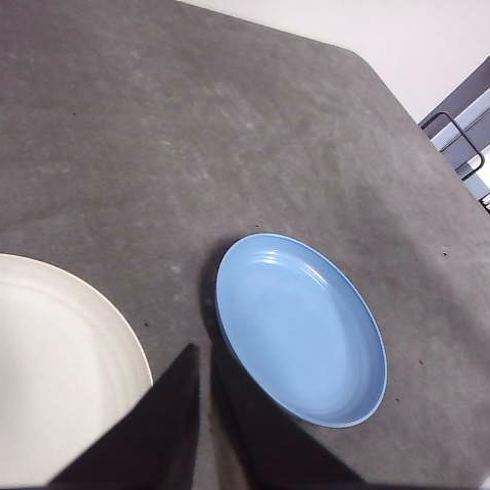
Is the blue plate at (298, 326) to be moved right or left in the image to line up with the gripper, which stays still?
left
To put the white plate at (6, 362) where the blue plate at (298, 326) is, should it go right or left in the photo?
right
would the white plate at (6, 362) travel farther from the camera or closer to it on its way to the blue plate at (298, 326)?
farther
